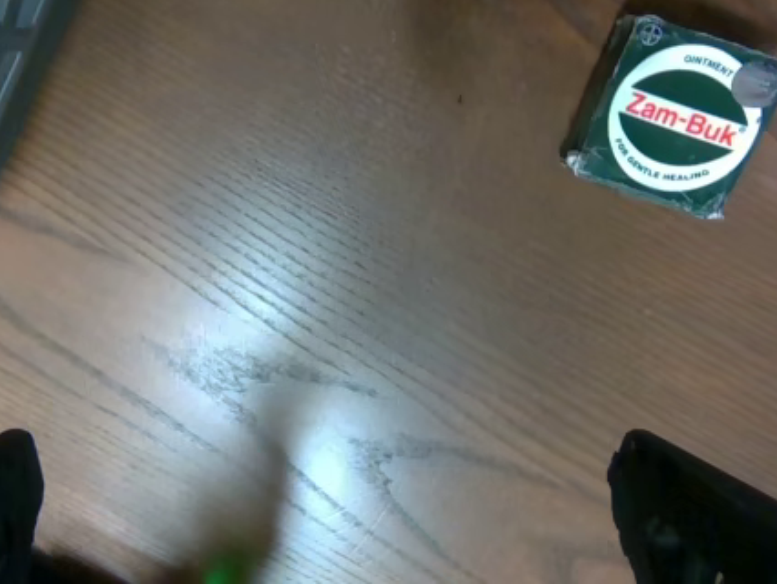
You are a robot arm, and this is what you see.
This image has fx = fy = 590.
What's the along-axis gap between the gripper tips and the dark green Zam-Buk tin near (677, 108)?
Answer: 159 mm
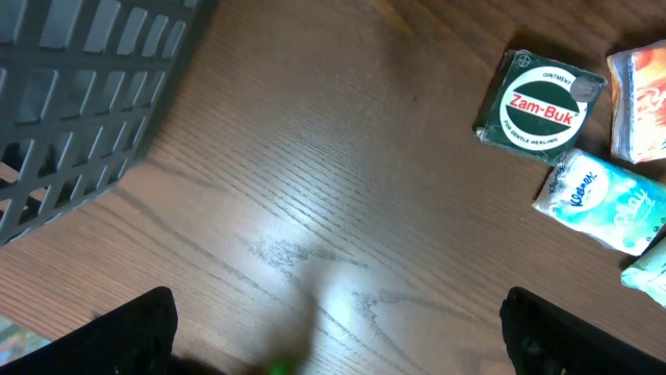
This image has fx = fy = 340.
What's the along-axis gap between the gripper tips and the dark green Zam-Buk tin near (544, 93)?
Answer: 161 mm
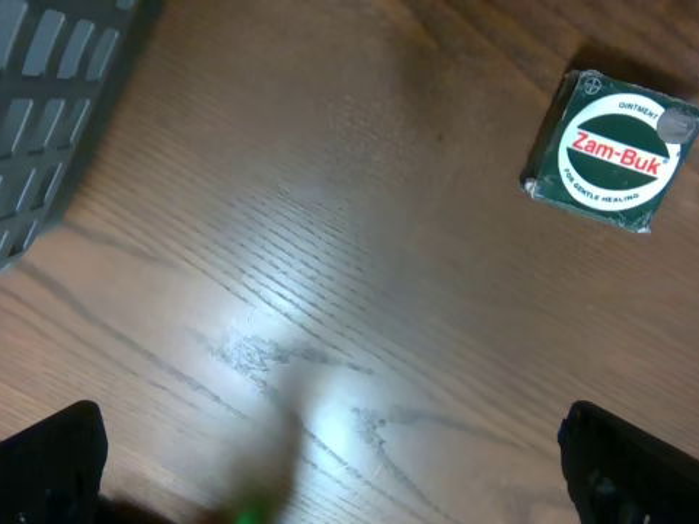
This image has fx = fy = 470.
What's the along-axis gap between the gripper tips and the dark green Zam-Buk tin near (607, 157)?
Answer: 158 mm
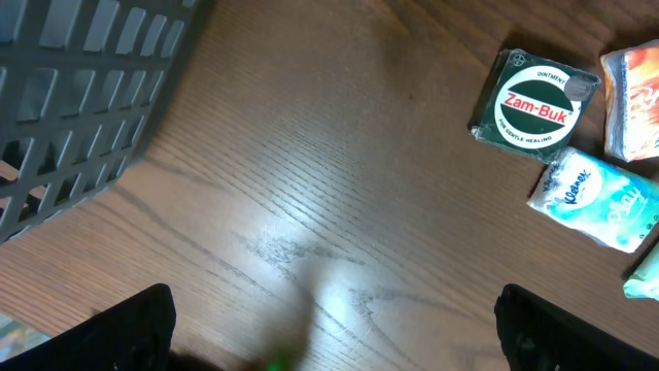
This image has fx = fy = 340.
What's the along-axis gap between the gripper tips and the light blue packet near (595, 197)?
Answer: 135 mm
